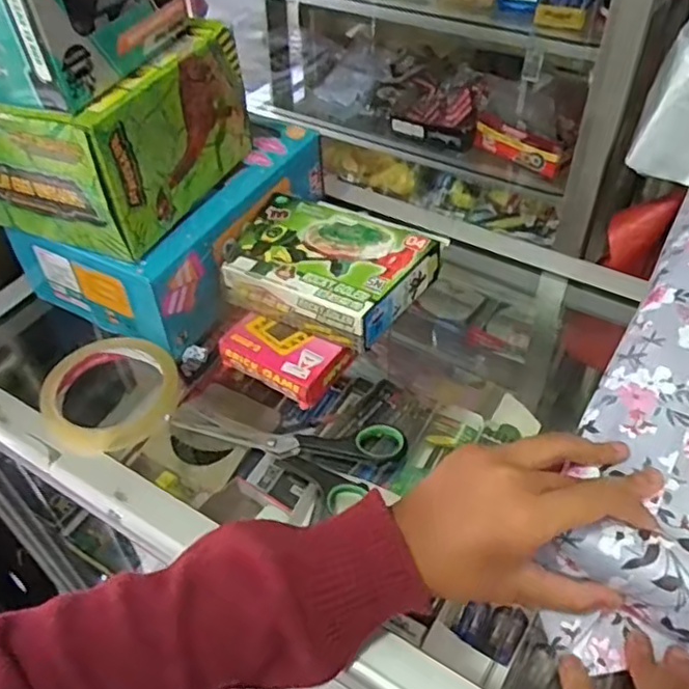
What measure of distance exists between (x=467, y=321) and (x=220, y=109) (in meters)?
1.03

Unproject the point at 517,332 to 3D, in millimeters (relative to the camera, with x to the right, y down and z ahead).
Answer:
(366, -26, 1415)

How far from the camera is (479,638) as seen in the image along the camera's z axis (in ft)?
1.80

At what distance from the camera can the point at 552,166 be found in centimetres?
103.5

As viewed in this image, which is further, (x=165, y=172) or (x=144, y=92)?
(x=165, y=172)

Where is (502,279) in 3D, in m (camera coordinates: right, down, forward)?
(0.334, -0.137, 1.410)

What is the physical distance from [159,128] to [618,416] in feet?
1.11

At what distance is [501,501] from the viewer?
12.46 inches

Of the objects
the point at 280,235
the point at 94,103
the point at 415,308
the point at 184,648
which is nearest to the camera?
the point at 184,648

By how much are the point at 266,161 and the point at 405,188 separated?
0.91m

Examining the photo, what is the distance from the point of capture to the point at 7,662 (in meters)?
0.31

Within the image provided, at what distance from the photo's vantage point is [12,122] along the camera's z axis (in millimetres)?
409

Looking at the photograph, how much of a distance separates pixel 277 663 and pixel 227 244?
11.72 inches

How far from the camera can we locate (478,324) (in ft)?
4.70

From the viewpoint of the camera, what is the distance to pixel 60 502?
656mm

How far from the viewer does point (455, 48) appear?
124.7cm

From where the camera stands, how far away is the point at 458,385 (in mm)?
1557

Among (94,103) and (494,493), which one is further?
(94,103)

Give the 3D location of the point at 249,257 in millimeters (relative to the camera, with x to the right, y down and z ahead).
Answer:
(-69, -63, 483)

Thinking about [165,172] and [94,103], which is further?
[165,172]

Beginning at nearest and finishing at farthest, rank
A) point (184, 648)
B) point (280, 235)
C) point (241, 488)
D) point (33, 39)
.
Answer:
point (184, 648) < point (33, 39) < point (280, 235) < point (241, 488)

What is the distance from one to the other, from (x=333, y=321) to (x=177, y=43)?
8.56 inches

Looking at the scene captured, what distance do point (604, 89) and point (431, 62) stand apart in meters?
0.42
